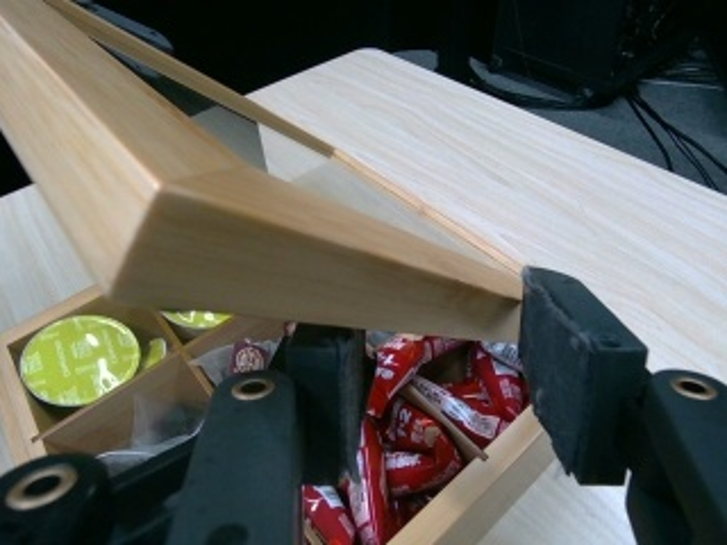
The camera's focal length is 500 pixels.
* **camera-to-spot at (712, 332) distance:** 31 centimetres
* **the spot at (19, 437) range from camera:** 23 centimetres
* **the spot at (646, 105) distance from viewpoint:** 163 centimetres
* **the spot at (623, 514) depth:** 24 centimetres
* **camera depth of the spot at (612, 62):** 152 centimetres
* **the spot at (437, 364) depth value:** 26 centimetres
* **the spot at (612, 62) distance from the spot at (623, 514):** 165 centimetres
